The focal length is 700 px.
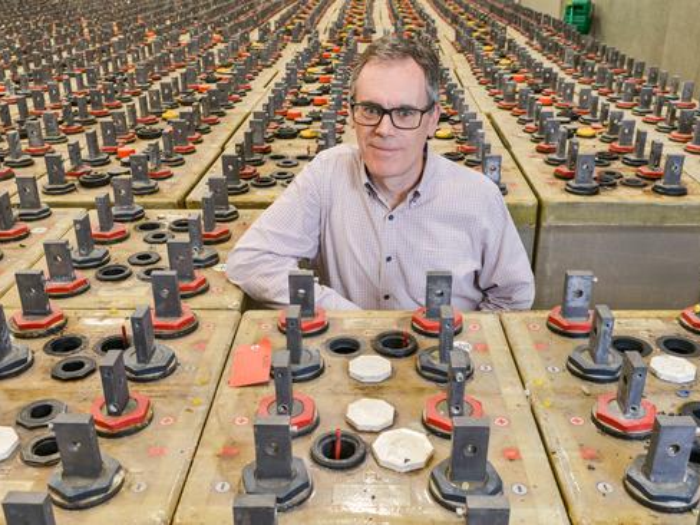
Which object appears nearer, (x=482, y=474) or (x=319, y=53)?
(x=482, y=474)

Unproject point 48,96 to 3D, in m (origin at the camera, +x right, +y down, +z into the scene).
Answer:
(-2.11, -1.16, 4.84)

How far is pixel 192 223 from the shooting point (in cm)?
227

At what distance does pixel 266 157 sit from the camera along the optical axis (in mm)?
3539

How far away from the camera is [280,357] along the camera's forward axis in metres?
1.43

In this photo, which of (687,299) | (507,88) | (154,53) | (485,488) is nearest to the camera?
(485,488)

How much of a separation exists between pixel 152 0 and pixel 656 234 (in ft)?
33.7

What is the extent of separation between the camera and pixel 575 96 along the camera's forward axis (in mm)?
4972

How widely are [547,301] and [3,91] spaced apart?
416 centimetres

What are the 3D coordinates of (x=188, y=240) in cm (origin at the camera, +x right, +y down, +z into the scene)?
(-48, -7, 208)

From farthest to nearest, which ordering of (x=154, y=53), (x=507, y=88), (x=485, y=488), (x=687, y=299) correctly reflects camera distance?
(x=154, y=53) > (x=507, y=88) > (x=687, y=299) > (x=485, y=488)

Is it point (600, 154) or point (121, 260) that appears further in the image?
point (600, 154)

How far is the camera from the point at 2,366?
1.61 m

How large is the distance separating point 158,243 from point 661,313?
161 cm

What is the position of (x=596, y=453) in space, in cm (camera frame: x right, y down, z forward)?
(48, 37, 138)

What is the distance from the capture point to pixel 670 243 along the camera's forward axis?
3.09m

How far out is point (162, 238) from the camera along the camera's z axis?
2.47 m

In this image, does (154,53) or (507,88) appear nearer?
(507,88)

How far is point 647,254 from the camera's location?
3.17 meters

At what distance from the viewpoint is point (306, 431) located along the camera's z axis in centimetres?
144

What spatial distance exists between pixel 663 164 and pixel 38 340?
2892 millimetres

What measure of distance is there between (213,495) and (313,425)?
0.27 meters

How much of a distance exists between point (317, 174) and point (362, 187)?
6.7 inches
